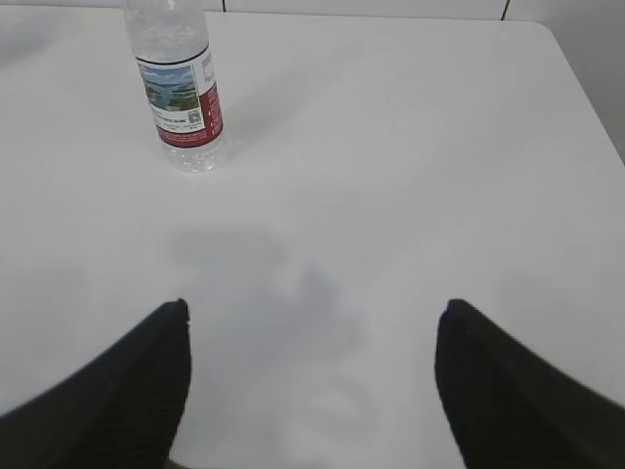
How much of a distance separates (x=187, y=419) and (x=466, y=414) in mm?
275

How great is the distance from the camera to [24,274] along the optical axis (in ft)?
1.311

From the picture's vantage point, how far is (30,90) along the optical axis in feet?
1.827

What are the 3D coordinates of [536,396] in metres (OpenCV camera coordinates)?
(0.035, 0.028, 0.076)

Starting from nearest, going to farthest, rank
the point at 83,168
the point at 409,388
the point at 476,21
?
the point at 409,388 < the point at 83,168 < the point at 476,21

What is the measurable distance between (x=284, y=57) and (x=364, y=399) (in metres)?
0.443

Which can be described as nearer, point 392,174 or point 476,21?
point 392,174

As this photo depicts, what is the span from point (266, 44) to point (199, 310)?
39.8 centimetres

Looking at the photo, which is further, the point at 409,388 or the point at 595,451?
the point at 409,388

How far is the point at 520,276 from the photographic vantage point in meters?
0.409

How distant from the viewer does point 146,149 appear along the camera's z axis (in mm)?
502

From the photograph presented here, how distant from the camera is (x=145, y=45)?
1.250 feet

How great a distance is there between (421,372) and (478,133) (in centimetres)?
29.0

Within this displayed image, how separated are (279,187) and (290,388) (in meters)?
0.199

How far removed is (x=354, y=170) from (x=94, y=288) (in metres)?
0.262

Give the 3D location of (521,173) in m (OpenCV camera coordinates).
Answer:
(0.210, -0.044, 0.490)

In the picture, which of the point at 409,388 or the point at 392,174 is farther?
the point at 392,174

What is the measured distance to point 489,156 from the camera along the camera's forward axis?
0.505 meters

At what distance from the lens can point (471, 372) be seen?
97 millimetres

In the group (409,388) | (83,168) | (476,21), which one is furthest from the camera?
(476,21)

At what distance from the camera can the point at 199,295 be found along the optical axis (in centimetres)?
39.0

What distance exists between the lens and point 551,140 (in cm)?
52.5

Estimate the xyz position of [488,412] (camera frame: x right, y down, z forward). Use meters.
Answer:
(0.032, 0.036, 0.089)
